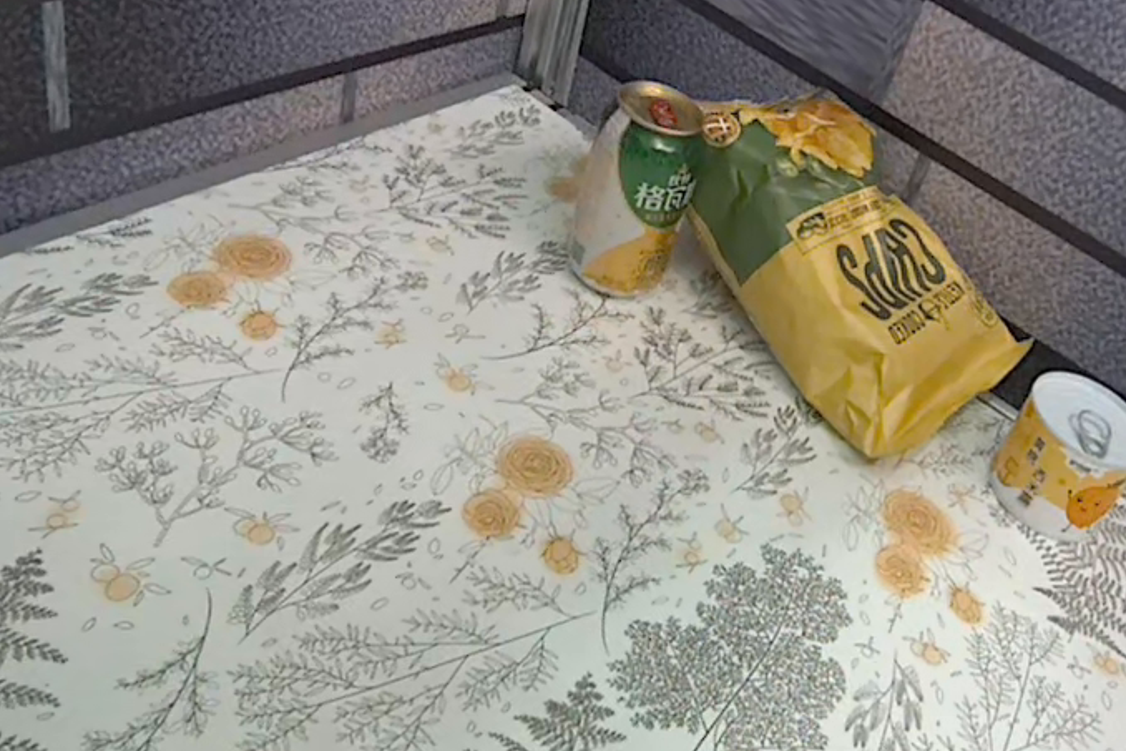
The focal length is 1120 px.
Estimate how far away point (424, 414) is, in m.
0.58
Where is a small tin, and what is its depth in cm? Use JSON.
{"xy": [1075, 451], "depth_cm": 64.0}
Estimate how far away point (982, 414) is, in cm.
74.3
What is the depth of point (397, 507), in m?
0.53
